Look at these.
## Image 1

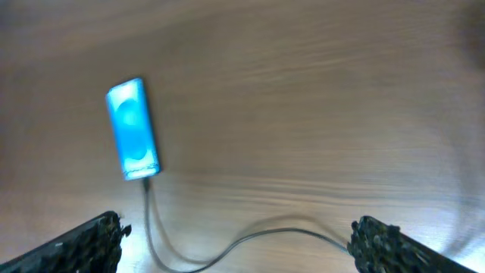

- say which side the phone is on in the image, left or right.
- left
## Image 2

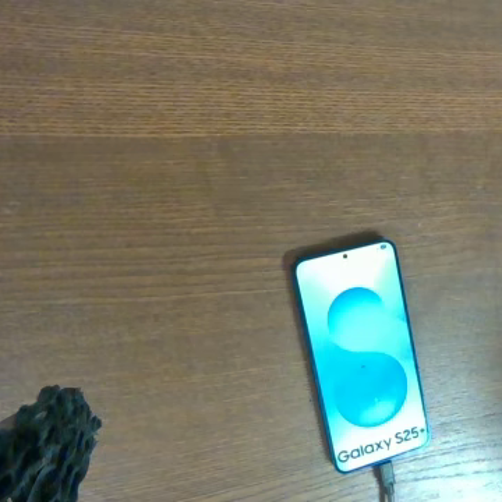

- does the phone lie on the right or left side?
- right
